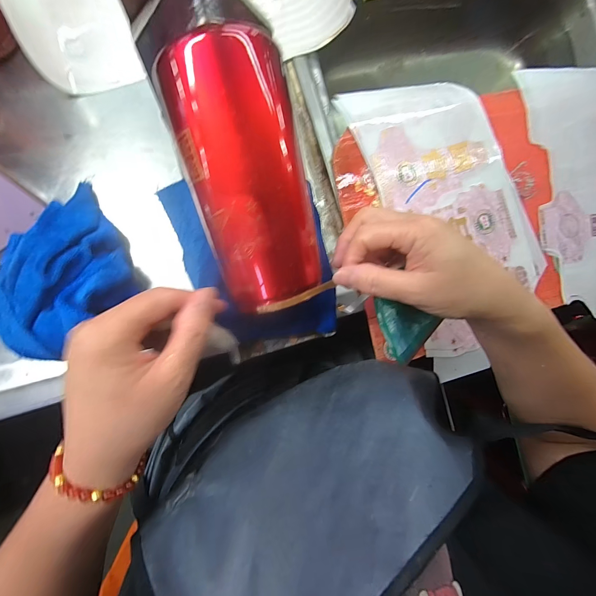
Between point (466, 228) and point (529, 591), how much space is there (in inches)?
11.87

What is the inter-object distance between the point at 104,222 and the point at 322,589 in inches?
12.34

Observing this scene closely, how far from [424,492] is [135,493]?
0.32m

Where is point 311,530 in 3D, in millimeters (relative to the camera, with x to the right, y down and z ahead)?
(8, 142, 169)

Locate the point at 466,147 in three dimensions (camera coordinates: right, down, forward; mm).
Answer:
(195, -174, 321)

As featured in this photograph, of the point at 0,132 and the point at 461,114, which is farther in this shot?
the point at 461,114

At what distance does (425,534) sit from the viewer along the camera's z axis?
156 mm

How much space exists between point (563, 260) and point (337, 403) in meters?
0.34

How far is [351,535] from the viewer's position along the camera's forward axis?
0.534 ft

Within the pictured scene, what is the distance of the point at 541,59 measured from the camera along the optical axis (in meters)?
0.43

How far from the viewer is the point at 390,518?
16.3 cm

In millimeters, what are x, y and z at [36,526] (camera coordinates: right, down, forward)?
(-178, 155, 188)

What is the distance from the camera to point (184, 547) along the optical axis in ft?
0.57

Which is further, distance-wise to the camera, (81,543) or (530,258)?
(530,258)

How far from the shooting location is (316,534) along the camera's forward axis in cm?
16.7

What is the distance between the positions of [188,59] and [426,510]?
0.993ft

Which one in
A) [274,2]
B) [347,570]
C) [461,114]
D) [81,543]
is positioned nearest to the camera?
[347,570]

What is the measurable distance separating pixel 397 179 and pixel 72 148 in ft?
1.06

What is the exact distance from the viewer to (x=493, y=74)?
430 mm

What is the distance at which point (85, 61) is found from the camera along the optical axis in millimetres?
255

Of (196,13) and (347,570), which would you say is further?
(196,13)

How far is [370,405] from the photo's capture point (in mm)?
227

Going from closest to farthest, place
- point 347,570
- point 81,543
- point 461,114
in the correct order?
1. point 347,570
2. point 81,543
3. point 461,114
